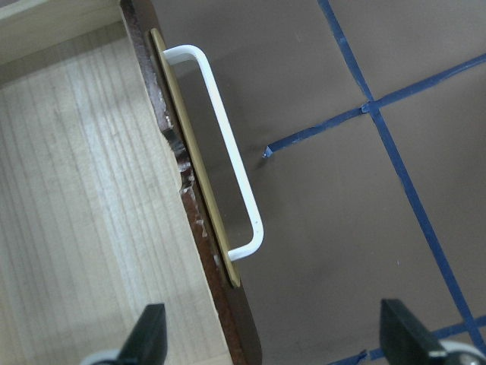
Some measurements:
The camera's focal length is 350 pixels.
Quick one: lateral offset from the jaws to the handle?
5.7 cm left
How far forward until the jaws are level with the handle?
about 12.6 cm
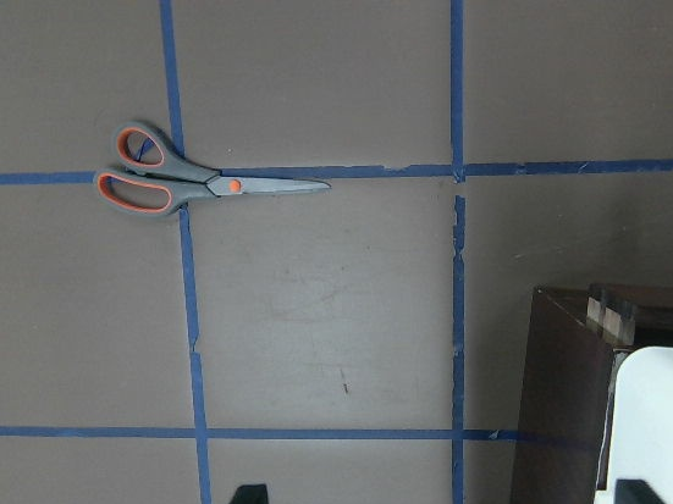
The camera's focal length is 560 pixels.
Quick one: lateral offset from the jaws to the scissors?
21.3 cm left
How far forward until the jaws are level with the scissors?
about 34.1 cm
